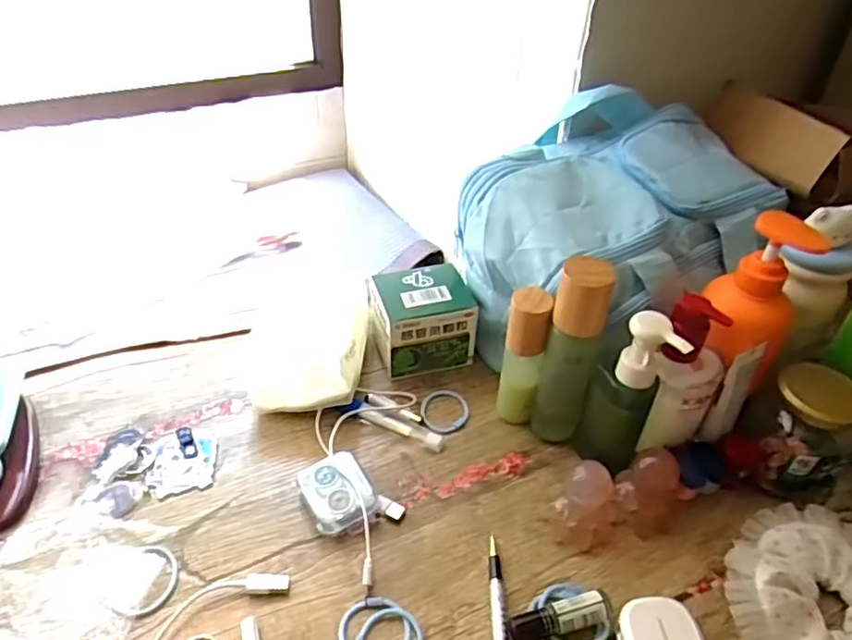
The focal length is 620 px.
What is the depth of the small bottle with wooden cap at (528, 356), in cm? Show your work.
Opposite edges: (534, 286), (514, 424)
Actual span ≈ 12.1 cm
Span in pixels = √((534 − 514)² + (424 − 286)²) = 139 px
Depth = focal length × actual span ÷ span in pixels = 620 × 12.1 ÷ 139 = 54.0 cm
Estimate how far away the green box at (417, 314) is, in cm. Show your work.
Opposite edges: (423, 267), (423, 373)
Actual span ≈ 10.6 cm
Span in pixels = 373 − 267 = 106 px
Depth = focal length × actual span ÷ span in pixels = 620 × 10.6 ÷ 106 = 62.0 cm
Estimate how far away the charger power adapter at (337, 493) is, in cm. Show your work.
Opposite edges: (320, 460), (354, 527)
Actual span ≈ 6.0 cm
Span in pixels = √((354 − 320)² + (527 − 460)²) = 75 px
Depth = focal length × actual span ÷ span in pixels = 620 × 6.0 ÷ 75 = 49.6 cm
